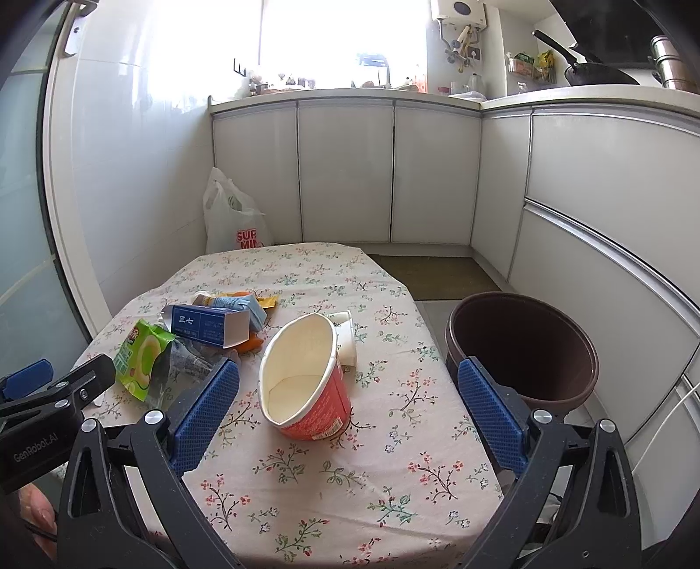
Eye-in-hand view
depth gap the brown bin seen at (521, 350) vs the small white cup seen at (346, 335) - 4.6 inches
more remote of the red instant-noodle cup seen at (306, 381) and the spot at (229, 375) - The red instant-noodle cup seen at (306, 381)
the spot at (329, 283) to the orange packet seen at (252, 343) straight line - 8.6 inches
depth of the orange packet seen at (252, 343) - 14.1 inches
range offset the spot at (351, 168) behind the spot at (369, 303) - 23.7 inches
farther object (the spot at (379, 347) | the spot at (329, 283)) - The spot at (329, 283)
camera-to-spot at (558, 222) distance - 22.8 inches
